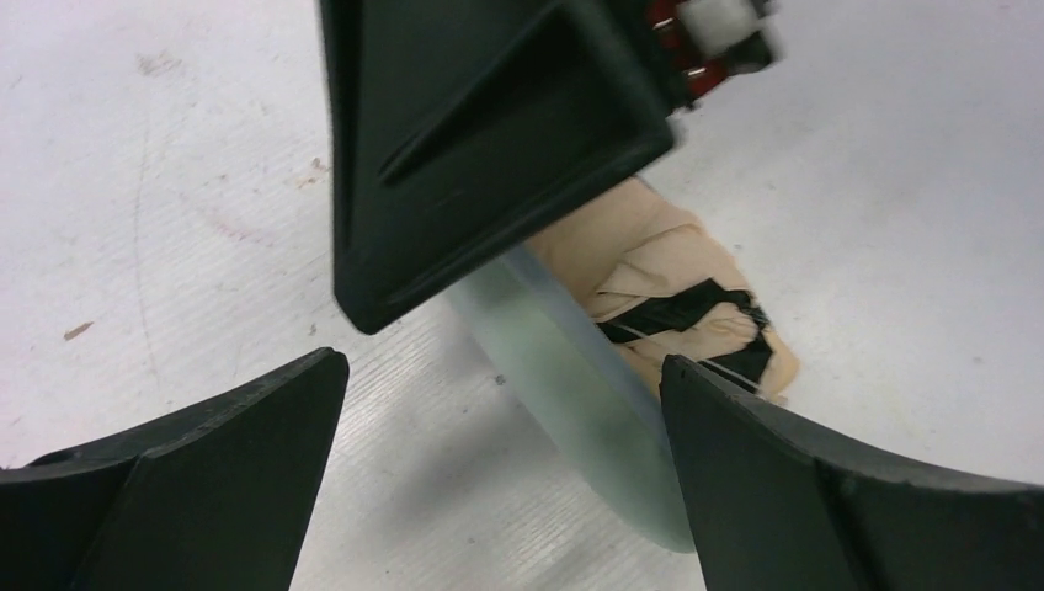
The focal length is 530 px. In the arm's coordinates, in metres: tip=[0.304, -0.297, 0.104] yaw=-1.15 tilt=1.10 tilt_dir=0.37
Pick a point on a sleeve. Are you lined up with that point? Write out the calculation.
Sleeve: pixel (566, 382)
Going straight down, the gripper lands at: (490, 382)
Gap right in the picture ≈ 0.020 m
Gap up in the picture ≈ -0.005 m
Picture right, in the arm's axes = (cos(yaw), sin(yaw)) = (cos(-1.15), sin(-1.15)) = (0.408, -0.913)
Picture up, in the arm's axes = (-sin(yaw), cos(yaw)) = (0.913, 0.408)
Move = gap right × picture right + gap up × picture up = 0.020 × (0.408, -0.913) + (-0.005) × (0.913, 0.408) = (0.004, -0.020) m
Goal = tip + move = (0.304, -0.297) + (0.004, -0.020) = (0.308, -0.317) m
Length of the move = √(0.004² + (-0.020)²) = 0.02040 m
Lined up (within 0.02 m)? 0.02040 ≥ 0.02, so no
